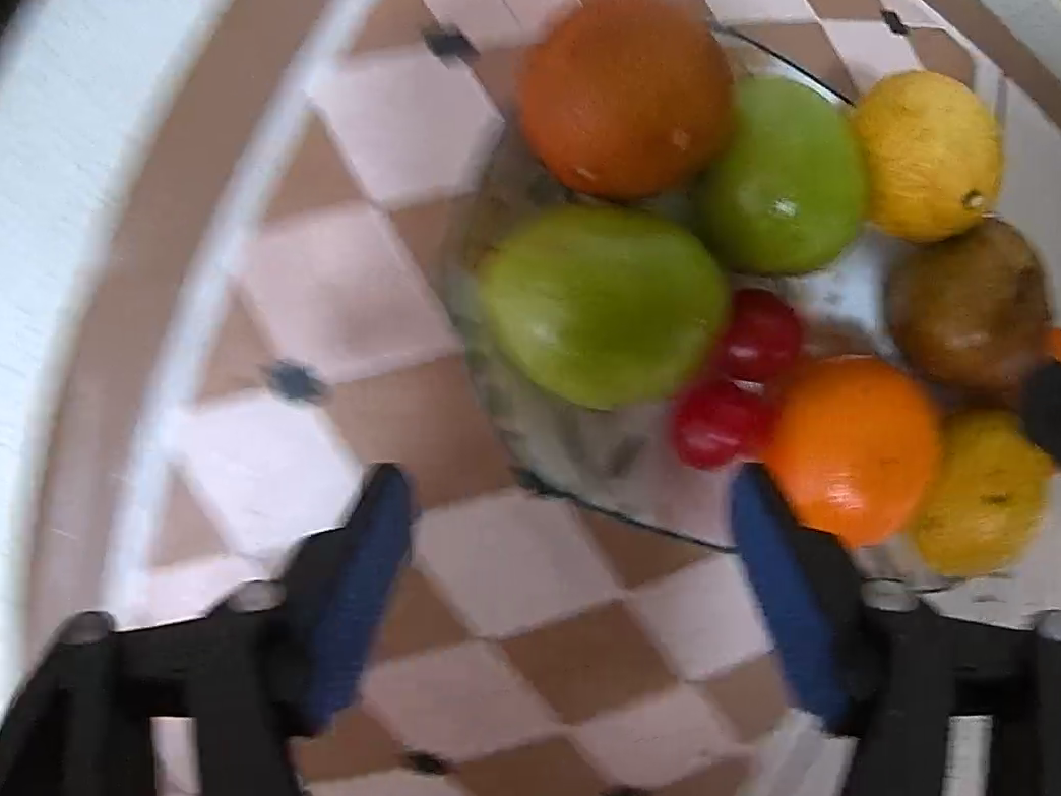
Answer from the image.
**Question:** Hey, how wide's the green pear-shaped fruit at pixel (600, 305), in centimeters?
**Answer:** 5.6

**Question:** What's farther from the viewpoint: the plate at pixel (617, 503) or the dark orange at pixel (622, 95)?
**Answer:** plate

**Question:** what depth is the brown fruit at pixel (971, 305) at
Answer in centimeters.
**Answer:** 17.3

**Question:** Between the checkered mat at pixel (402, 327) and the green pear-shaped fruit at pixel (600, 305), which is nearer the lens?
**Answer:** green pear-shaped fruit

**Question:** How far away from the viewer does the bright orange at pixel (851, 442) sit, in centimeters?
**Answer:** 16.3

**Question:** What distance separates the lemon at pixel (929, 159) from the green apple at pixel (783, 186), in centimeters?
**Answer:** 5.0

